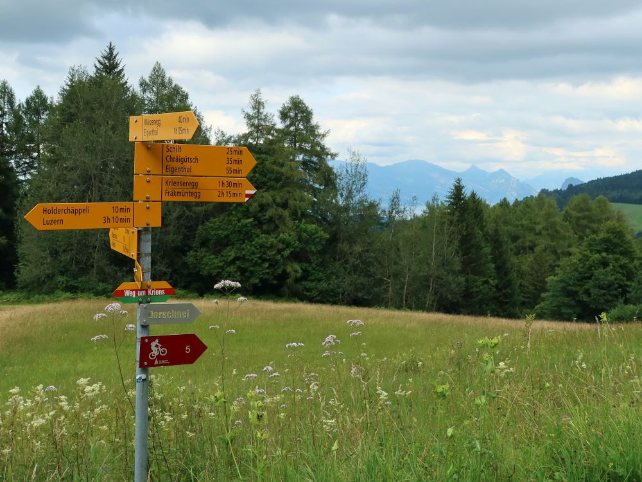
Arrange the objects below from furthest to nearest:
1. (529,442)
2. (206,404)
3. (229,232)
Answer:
1. (229,232)
2. (206,404)
3. (529,442)

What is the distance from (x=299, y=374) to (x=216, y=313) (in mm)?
11348

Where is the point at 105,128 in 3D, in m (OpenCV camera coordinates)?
(-14.04, -7.34, 35.28)

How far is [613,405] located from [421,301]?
42363mm

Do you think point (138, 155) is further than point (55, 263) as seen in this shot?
No

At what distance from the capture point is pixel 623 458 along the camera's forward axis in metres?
3.06

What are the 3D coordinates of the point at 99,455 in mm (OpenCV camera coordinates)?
(-1704, 1650, 4172)

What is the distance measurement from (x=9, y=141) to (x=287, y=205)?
2360 centimetres

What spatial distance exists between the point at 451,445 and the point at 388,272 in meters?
41.3

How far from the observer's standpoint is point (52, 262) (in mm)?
34156

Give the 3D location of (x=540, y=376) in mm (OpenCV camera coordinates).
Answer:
(2306, 1428, 5695)

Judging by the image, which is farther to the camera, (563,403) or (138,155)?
(563,403)

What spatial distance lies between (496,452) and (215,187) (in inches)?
97.9

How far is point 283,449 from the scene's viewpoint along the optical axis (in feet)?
12.0

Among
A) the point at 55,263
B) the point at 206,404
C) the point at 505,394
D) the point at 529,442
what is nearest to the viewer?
the point at 529,442

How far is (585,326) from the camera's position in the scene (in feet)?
42.8

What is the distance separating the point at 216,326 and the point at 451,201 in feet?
155

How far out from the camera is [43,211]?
11.3 feet

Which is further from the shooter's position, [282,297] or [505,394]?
[282,297]

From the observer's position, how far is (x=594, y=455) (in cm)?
313

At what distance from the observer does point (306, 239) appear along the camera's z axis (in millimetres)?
42281

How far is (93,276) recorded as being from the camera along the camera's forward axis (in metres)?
34.8

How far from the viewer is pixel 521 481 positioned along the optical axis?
3.00 m
